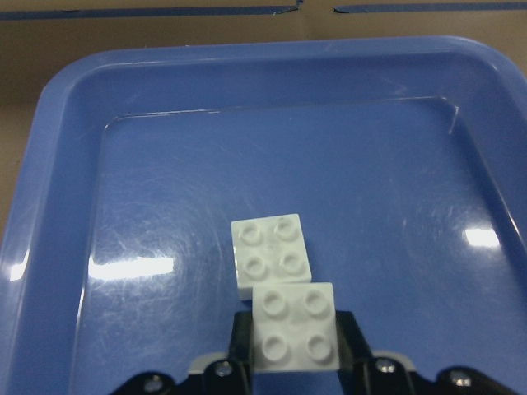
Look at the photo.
depth from camera for the small white studded plastic brick at [294, 324]
Round it. 0.15 m
Could you tell me the width of the small white studded plastic brick at [294, 324]? Round it. 0.03 m
How far is the shallow blue plastic tray at [49, 206] located from the small white studded plastic brick at [294, 324]? Round it. 0.12 m
